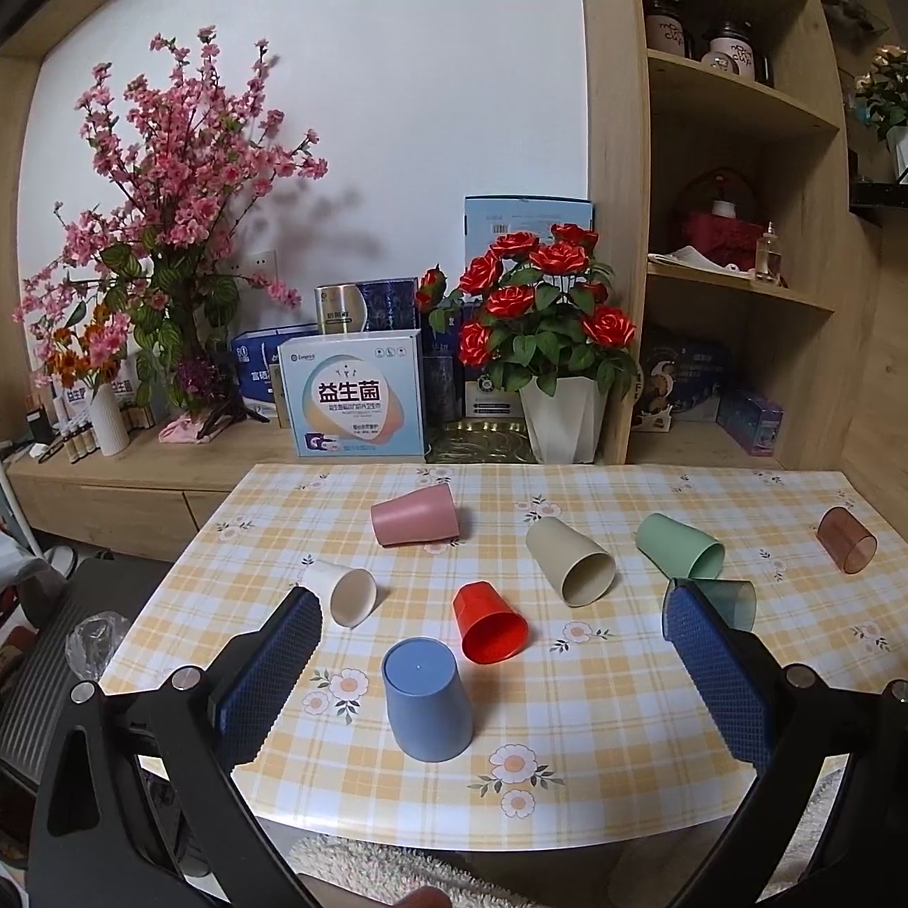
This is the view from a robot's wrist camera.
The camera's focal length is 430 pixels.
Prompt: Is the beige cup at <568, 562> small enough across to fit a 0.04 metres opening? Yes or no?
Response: No

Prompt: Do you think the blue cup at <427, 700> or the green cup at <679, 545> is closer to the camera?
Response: The blue cup

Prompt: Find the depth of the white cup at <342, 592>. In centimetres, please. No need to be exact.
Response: 42 centimetres

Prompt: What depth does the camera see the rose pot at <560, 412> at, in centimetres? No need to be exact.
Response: 71 centimetres

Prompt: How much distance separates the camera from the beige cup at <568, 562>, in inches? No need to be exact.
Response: 17 inches

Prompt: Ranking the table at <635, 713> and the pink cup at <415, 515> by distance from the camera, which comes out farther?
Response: The pink cup

